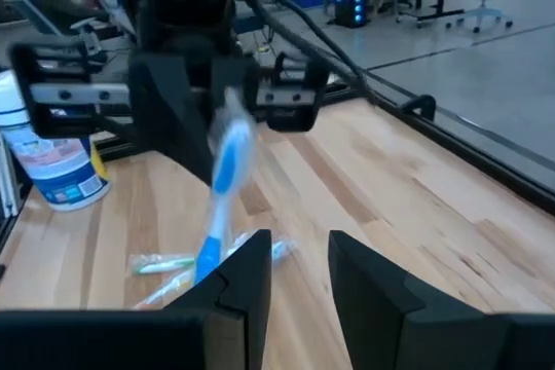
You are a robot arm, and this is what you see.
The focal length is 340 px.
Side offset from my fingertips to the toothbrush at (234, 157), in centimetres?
left by 2.4
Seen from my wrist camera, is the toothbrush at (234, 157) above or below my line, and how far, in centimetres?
up by 1.9
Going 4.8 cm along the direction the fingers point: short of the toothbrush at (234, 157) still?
no
